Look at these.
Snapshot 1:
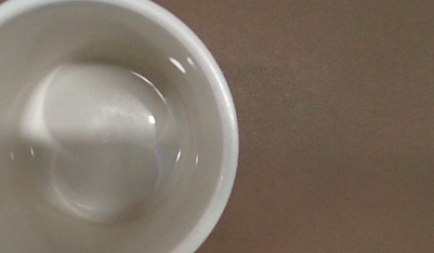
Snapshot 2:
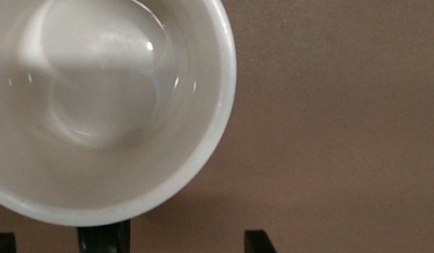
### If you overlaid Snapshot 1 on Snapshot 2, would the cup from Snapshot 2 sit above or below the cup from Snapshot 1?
Above

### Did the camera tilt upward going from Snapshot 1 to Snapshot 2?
No

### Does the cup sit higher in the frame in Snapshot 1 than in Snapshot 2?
No

